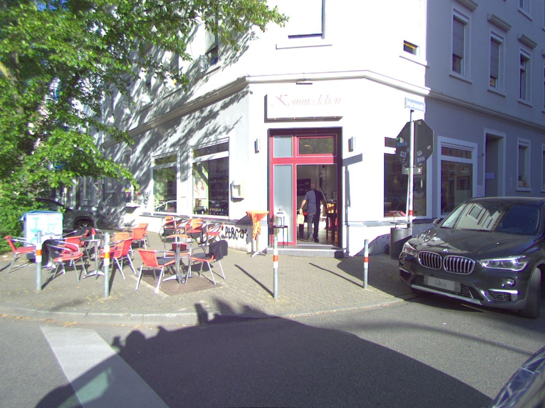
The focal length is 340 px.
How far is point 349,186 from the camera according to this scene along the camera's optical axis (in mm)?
8812

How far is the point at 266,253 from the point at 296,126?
327cm

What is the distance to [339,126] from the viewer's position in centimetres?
907

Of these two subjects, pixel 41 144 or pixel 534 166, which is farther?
pixel 534 166

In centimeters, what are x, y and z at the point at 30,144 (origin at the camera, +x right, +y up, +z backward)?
(-653, 155, -883)

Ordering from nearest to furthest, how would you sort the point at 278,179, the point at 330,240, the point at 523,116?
the point at 278,179 → the point at 330,240 → the point at 523,116

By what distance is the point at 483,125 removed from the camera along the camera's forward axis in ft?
40.5

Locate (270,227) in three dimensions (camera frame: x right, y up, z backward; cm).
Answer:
(-6, -62, -930)

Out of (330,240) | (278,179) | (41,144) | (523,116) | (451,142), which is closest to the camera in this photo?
(41,144)

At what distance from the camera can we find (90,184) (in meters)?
22.3

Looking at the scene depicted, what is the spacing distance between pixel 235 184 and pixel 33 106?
581 centimetres

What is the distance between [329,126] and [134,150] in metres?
10.6

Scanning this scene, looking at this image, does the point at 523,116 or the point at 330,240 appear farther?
the point at 523,116

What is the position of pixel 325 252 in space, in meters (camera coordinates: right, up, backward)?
(1.33, -1.18, -8.56)

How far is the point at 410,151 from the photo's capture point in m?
6.89

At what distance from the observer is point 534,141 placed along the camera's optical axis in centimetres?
1500

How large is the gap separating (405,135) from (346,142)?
6.46 ft

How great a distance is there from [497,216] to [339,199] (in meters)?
3.54

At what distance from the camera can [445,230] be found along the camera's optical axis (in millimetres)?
5753

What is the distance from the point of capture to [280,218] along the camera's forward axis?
9.23 meters

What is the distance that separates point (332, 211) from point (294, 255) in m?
2.86

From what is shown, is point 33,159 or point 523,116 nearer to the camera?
point 33,159

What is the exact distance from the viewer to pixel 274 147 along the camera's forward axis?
30.6 feet
